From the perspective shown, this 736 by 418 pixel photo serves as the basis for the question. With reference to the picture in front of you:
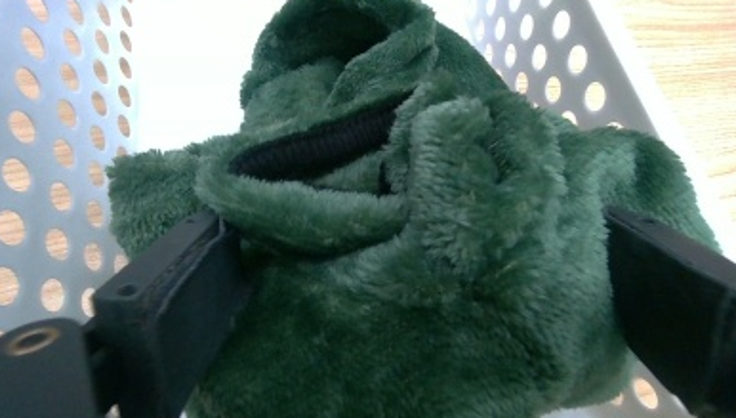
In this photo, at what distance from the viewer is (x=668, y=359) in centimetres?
7.0

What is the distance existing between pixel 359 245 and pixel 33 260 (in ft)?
0.290

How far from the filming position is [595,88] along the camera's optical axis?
0.395 ft

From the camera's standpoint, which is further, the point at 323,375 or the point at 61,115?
the point at 61,115

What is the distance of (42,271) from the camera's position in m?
0.107

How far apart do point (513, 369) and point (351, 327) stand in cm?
2.6

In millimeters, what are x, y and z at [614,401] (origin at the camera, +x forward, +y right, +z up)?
(134, 80, -63)

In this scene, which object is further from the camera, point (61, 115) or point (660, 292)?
point (61, 115)

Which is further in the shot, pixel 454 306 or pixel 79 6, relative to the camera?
pixel 79 6

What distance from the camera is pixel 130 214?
87 millimetres

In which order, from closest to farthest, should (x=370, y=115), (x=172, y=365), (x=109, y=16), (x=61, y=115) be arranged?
(x=172, y=365)
(x=370, y=115)
(x=61, y=115)
(x=109, y=16)

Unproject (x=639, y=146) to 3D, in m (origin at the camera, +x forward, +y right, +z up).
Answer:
(0.087, 0.058, 0.013)

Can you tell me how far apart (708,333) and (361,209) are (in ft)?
0.189

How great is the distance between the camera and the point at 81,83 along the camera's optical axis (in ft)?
0.449

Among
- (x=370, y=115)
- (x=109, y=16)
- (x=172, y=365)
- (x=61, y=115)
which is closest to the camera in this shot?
(x=172, y=365)

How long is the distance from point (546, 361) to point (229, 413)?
0.050 meters

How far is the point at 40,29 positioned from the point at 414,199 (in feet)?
0.417

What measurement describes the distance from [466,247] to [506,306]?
0.011 meters

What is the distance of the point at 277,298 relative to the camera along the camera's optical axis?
75 mm

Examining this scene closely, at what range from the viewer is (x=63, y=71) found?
0.129 m

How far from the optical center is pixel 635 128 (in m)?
0.109

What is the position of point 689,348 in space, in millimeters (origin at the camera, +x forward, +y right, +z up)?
(66, 52, -22)

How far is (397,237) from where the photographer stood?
72 millimetres
